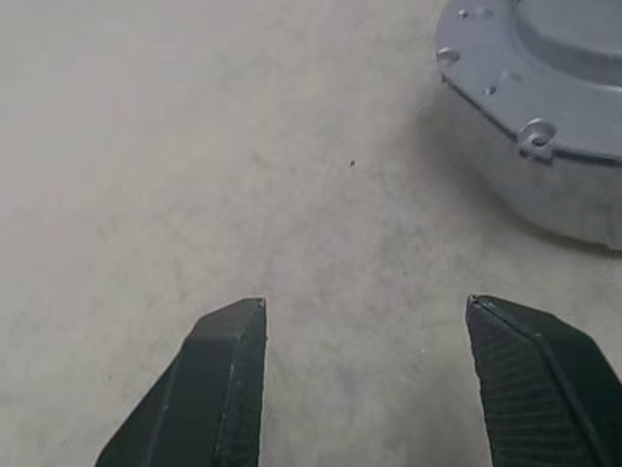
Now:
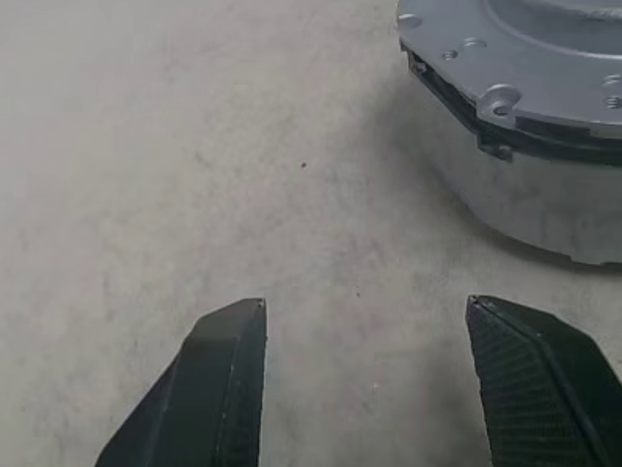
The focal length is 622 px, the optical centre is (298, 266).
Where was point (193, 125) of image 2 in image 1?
[250, 129]
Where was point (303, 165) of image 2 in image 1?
[352, 163]
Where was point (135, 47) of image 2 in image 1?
[193, 61]
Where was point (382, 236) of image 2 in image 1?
[425, 223]
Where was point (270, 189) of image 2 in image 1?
[323, 185]
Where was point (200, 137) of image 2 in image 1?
[257, 140]
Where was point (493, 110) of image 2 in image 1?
moved
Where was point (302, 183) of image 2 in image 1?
[351, 178]
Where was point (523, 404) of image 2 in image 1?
on the gripper
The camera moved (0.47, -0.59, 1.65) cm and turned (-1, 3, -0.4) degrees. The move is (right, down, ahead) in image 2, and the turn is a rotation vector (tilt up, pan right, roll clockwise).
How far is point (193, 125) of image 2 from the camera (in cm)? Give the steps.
Match in image 1: (250, 129)
Lens distortion: small
Without the rotation = (250, 129) rotated by (1, -3, 0.4) degrees = (218, 116)
Parallax in x = 218 - 193 = 25 px
Pixels from centre = 218 - 298 = -80 px
Depth = (focal length * move right - pixels from centre * move ahead) / parallax = (622 * 0.47 - (-80) * 1.65) / 25 = (292.34 - (-132)) / 25 = 424.34 / 25 = 17.0 cm
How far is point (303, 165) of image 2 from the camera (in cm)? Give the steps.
Match in image 1: (352, 163)
Lens distortion: small
Without the rotation = (352, 163) rotated by (1, -3, 0.4) degrees = (320, 152)
Parallax in x = 320 - 303 = 17 px
Pixels from centre = 320 - 298 = 22 px
Depth = (focal length * move right - pixels from centre * move ahead) / parallax = (622 * 0.47 - 22 * 1.65) / 17 = (292.34 - 36.3) / 17 = 256.04 / 17 = 15.1 cm
